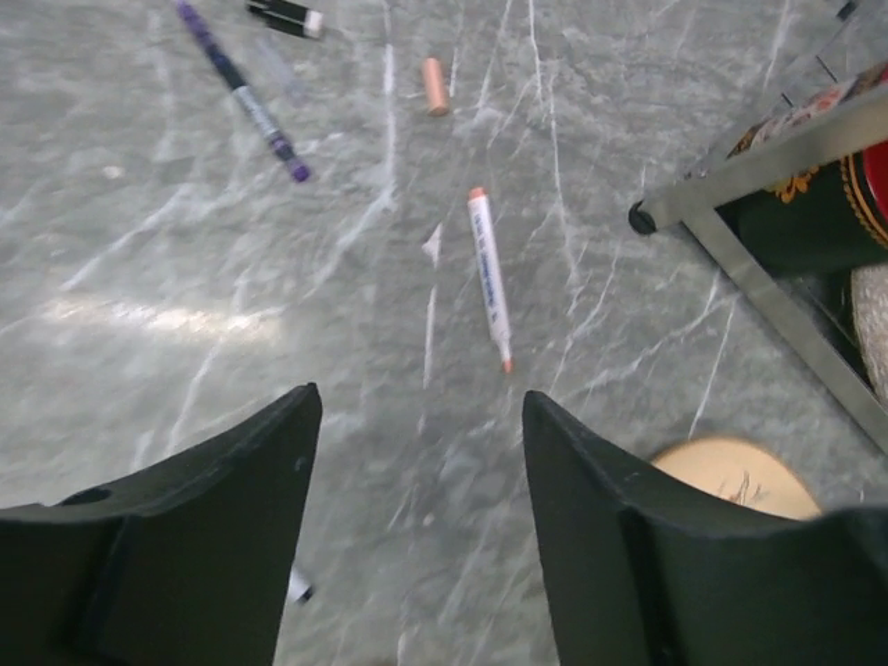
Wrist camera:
<question>quick check: the white pen located at (479, 208) left or right of the tool tip</question>
<answer>Relative to my fingers, the white pen located at (479, 208) is on my right.</answer>
<question>Please estimate how far the white pen located at (479, 208) lies ahead of the gripper tips along its pointing axis. No need to be exact.</question>
<answer>Depth-wise, along the approach, the white pen located at (479, 208) lies in front of the fingers by 185 millimeters.</answer>
